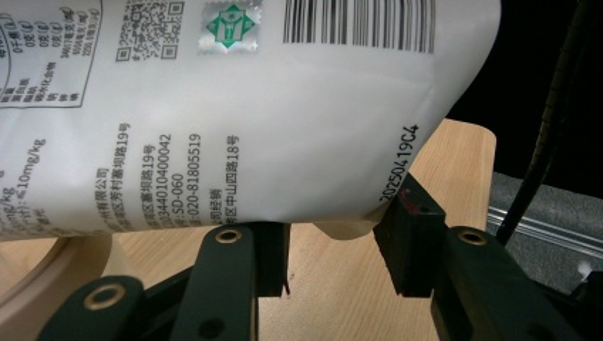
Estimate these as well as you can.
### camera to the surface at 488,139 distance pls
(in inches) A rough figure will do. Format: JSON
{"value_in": 12}

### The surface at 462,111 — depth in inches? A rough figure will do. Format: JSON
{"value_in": 34}

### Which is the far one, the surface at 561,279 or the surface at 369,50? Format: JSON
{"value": "surface at 561,279"}

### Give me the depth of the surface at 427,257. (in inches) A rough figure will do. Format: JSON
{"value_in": 3}

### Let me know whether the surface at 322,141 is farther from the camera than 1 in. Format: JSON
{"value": true}

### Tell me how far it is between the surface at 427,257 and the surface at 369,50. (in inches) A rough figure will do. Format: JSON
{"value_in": 2}

